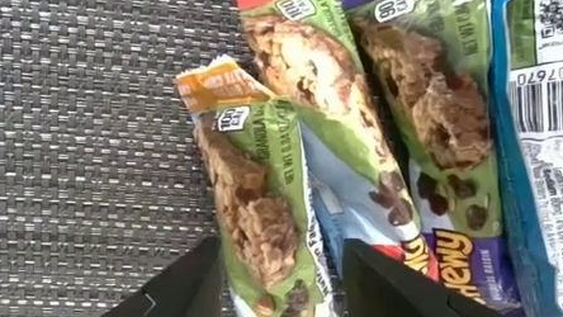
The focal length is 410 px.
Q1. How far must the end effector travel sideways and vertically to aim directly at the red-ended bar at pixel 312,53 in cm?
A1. right 0.7, up 5.1

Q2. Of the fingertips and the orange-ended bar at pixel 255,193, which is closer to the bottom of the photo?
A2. the fingertips

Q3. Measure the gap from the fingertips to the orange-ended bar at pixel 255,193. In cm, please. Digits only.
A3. 1.8

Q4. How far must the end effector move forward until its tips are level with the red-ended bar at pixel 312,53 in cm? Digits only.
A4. 1.7

